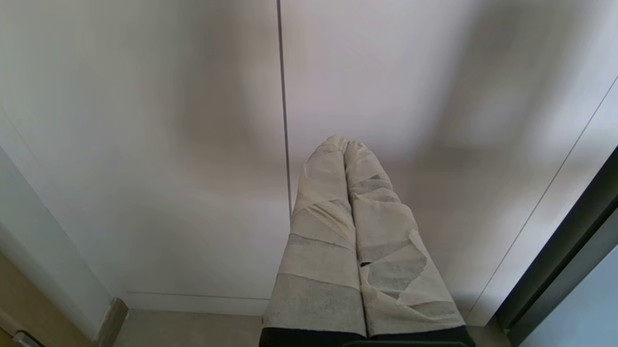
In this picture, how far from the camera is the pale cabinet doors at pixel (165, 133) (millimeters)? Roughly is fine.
614 mm
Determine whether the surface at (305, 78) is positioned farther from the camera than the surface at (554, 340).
no
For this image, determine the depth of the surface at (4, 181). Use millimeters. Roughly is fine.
635 mm
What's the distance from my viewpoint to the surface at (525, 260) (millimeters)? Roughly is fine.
848 mm
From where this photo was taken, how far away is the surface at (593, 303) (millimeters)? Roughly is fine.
804 mm
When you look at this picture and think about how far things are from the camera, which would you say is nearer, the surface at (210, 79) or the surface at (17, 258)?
the surface at (210, 79)
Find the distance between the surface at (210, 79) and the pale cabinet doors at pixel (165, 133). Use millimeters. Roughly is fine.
132 mm
